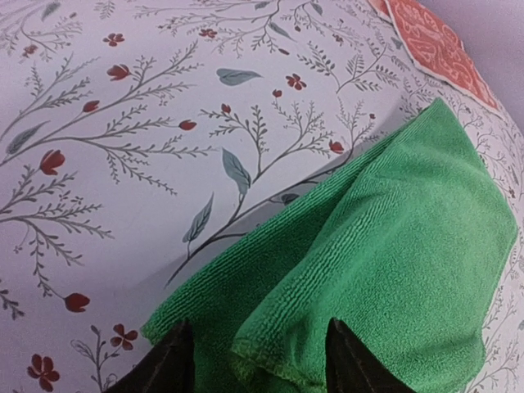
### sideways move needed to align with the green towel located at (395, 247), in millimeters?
76 mm right.

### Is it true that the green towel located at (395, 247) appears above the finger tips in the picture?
Yes.

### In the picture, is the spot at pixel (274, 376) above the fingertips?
No.

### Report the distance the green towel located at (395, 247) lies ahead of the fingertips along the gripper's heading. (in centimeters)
5.3 cm.

